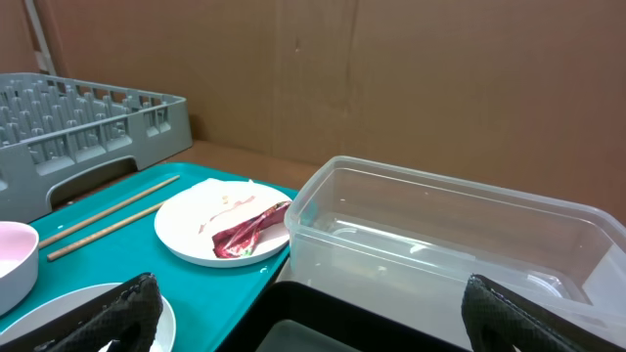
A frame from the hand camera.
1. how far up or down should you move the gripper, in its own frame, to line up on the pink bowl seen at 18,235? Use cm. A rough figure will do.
11 cm down
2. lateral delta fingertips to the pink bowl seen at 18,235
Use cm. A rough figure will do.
29 cm left
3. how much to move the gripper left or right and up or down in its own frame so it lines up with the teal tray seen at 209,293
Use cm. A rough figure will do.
10 cm left; 17 cm down
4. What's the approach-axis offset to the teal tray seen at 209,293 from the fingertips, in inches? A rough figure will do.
About 7 in
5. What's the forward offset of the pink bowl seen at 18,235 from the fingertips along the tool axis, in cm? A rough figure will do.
About 19 cm
